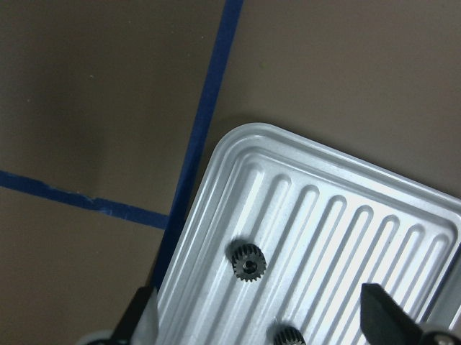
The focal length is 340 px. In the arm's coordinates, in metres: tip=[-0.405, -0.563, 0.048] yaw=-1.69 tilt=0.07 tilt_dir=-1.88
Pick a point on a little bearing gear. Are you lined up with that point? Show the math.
Little bearing gear: at (248, 261)
Going straight down, the gripper lands at: (246, 255)
Gap right in the image ≈ 0.003 m
Gap up in the image ≈ -0.007 m
Image right, in the arm's axes = (cos(yaw), sin(yaw)) = (cos(-1.69), sin(-1.69)) = (-0.119, -0.993)
Image up, in the arm's axes = (-sin(yaw), cos(yaw)) = (0.993, -0.119)
Move = gap right × image right + gap up × image up = 0.003 × (-0.119, -0.993) + (-0.007) × (0.993, -0.119) = (-0.007, -0.002) m
Target = tip + move = (-0.405, -0.563) + (-0.007, -0.002) = (-0.412, -0.565) m
Distance to move = √((-0.007)² + (-0.002)²) = 0.007 m
Lined up (within 0.02 m)? 0.007 < 0.02, so yes
